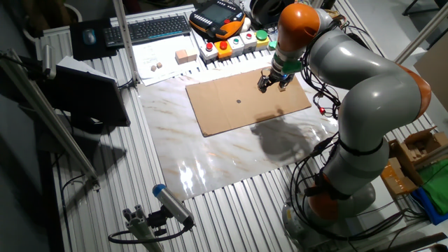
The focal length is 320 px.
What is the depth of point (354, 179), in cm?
87.2
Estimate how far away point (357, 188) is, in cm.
88.9
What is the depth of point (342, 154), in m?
0.867
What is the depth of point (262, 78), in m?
1.239
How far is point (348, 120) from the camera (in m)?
0.739
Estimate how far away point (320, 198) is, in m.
0.950
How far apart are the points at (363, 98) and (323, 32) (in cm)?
38.4
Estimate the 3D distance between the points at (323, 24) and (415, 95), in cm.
40.2
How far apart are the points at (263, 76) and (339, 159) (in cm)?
48.0
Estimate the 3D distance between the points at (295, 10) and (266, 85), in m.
0.375
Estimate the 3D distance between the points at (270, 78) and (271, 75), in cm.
1.7
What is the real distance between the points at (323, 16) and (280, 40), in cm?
15.1
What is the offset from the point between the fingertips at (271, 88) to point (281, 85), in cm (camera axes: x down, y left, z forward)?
-1.5, -4.2, 0.3
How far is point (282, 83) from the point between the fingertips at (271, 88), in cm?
4.8
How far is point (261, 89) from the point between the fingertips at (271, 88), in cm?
5.9
